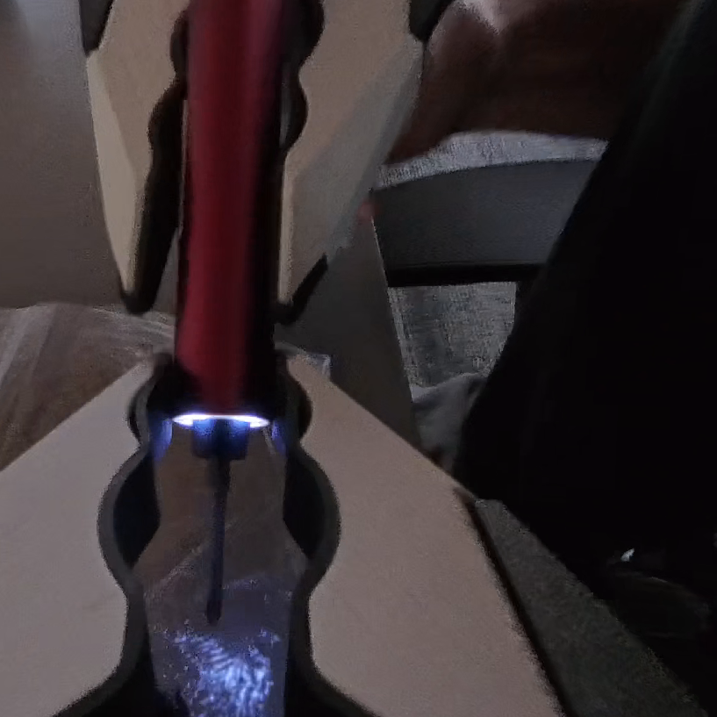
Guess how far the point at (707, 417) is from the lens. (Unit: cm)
About 21.2 cm.
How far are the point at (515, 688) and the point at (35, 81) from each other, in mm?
About 412 mm.
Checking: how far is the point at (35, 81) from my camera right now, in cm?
About 38.2 cm.
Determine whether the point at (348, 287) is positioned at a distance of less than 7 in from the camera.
No.
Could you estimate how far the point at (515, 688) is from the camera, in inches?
About 2.8 in.
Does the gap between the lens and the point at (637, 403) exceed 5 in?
Yes.
